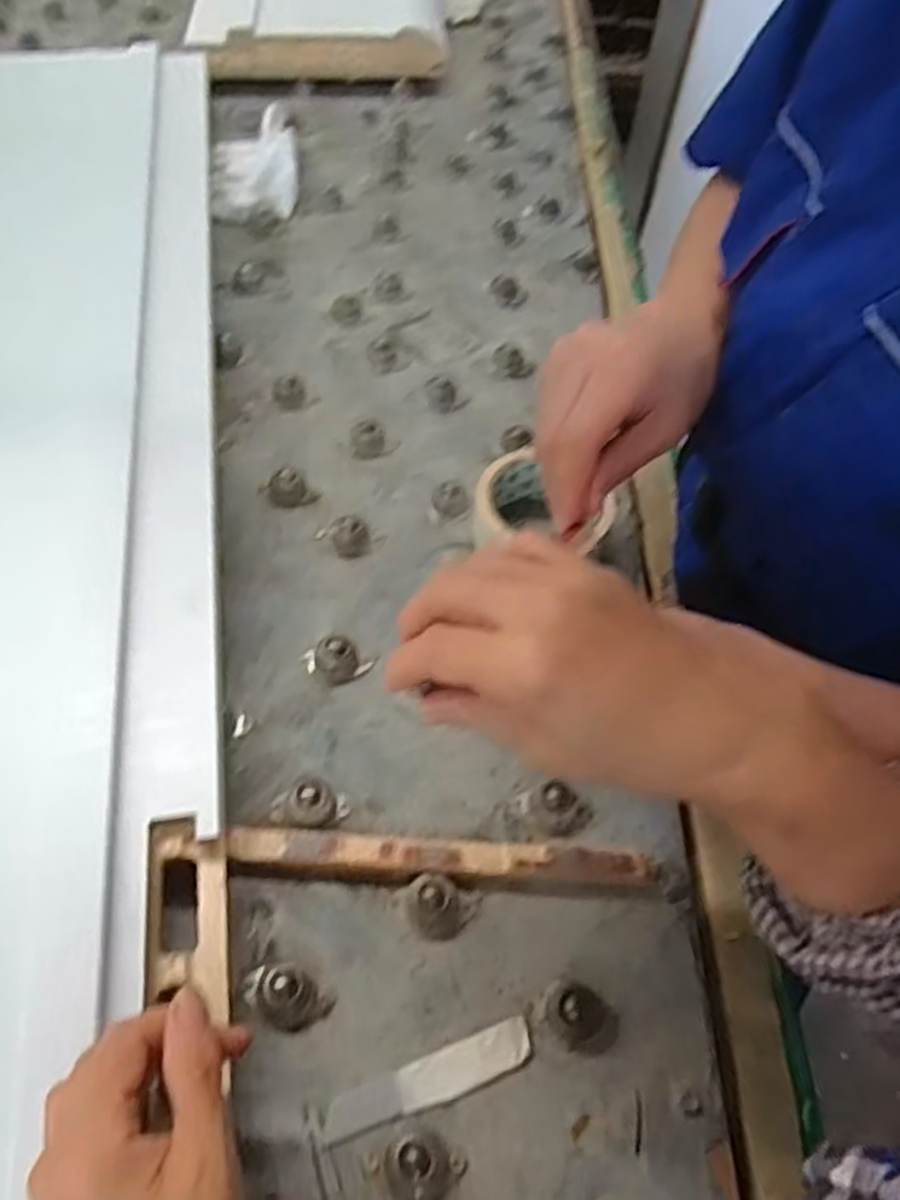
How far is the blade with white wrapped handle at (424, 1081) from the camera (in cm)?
40.4
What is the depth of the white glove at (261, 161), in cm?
85.0
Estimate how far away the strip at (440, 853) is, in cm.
45.0
